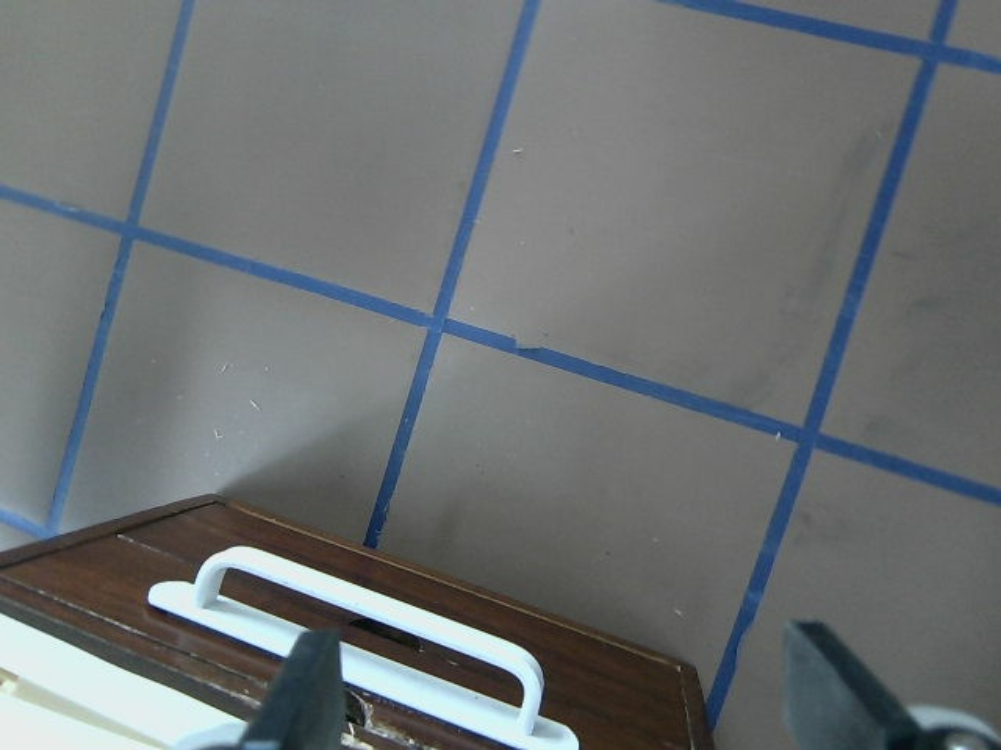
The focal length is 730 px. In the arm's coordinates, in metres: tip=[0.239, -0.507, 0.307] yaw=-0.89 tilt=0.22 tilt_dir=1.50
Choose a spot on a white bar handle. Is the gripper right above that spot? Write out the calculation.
White bar handle: at (449, 633)
Where the gripper would land: (608, 488)
Error right in the image ≈ -0.066 m
Error up in the image ≈ -0.046 m
Image right, in the arm's axes = (cos(yaw), sin(yaw)) = (cos(-0.89), sin(-0.89)) = (0.629, -0.777)
Image up, in the arm's axes = (-sin(yaw), cos(yaw)) = (0.777, 0.629)
Move = error right * image right + error up * image up = -0.066 * (0.629, -0.777) + (-0.046) * (0.777, 0.629) = (-0.077, 0.022) m
Goal = tip + move = (0.239, -0.507) + (-0.077, 0.022) = (0.162, -0.485) m
Distance to move = sqrt((-0.077)^2 + 0.022^2) = 0.080 m
Lined up (within 0.02 m)? 0.080 >= 0.02, so no
